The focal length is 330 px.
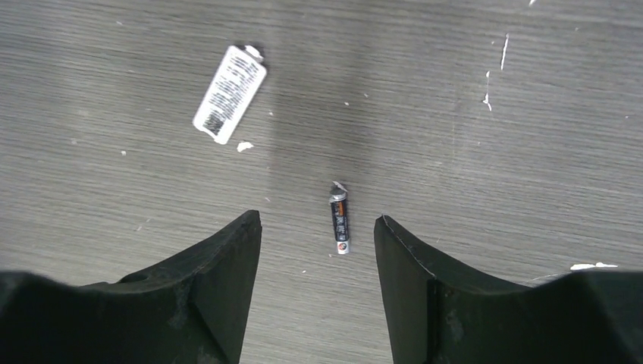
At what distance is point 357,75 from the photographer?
0.181 m

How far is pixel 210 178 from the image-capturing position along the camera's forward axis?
213 mm

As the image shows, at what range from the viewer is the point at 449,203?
0.202 meters

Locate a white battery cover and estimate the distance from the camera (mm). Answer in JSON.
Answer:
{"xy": [230, 94], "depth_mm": 187}

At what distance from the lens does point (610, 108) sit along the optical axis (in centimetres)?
17.3

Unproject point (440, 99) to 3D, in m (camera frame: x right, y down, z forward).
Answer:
(0.065, -0.046, 0.181)

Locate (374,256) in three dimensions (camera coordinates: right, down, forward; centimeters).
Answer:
(3.4, 5.0, 22.1)

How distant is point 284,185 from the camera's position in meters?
0.209

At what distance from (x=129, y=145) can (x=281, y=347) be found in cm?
18.8

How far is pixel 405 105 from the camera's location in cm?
18.4

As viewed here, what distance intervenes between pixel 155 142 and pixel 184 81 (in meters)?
0.045

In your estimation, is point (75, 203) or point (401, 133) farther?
point (75, 203)

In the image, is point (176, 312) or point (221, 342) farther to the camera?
point (221, 342)

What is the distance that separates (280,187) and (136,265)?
0.438 feet

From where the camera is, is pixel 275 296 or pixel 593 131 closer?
pixel 593 131

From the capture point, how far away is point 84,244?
0.244 m

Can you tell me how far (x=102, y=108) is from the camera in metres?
0.204

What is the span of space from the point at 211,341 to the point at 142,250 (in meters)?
0.188
